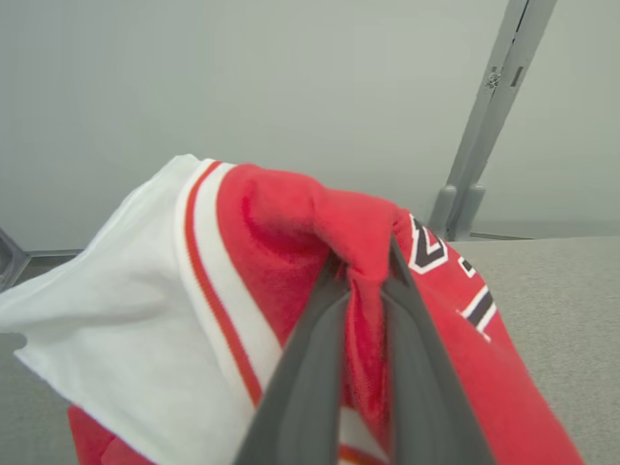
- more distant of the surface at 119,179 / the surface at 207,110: surface at 119,179
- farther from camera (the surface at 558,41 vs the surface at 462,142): surface at 462,142
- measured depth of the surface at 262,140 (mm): 598
